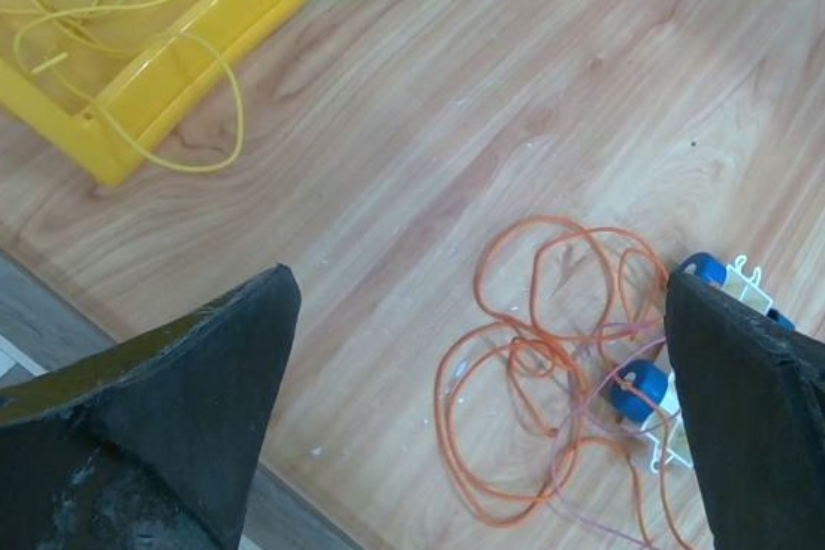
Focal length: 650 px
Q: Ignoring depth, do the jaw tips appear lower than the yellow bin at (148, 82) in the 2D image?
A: Yes.
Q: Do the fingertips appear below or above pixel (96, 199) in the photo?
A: The fingertips appear below pixel (96, 199) in the photo.
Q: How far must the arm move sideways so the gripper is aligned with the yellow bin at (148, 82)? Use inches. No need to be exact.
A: With respect to the gripper tips, the lateral displacement of the yellow bin at (148, 82) is 5 in to the left.
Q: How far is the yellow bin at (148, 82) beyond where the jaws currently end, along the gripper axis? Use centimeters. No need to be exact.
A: The approach-axis offset between the TCP and the yellow bin at (148, 82) is 10 cm.
